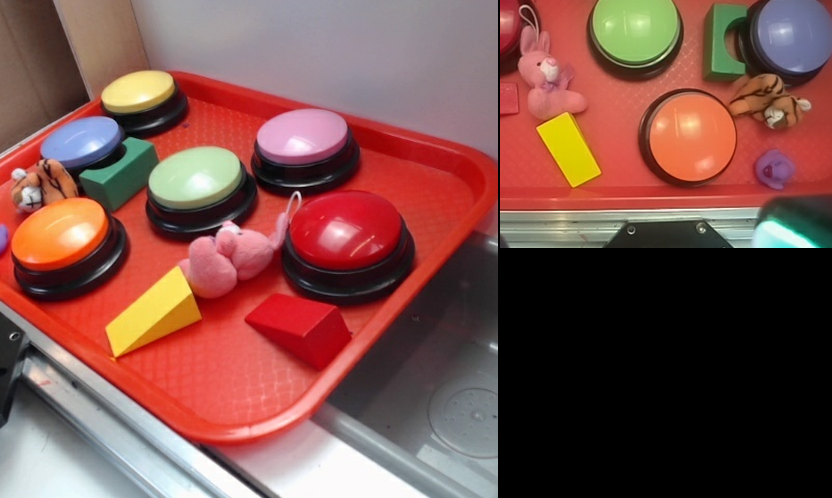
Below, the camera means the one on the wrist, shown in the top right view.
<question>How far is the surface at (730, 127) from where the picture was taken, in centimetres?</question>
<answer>27.2</answer>
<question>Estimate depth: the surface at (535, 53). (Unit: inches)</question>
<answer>10.1</answer>
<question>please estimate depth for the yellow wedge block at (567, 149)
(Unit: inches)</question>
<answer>10.4</answer>
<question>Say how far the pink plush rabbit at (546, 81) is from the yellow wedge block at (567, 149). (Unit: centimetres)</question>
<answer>6.1</answer>
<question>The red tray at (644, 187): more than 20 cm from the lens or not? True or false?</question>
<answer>True</answer>
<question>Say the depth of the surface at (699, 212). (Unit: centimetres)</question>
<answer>28.1</answer>
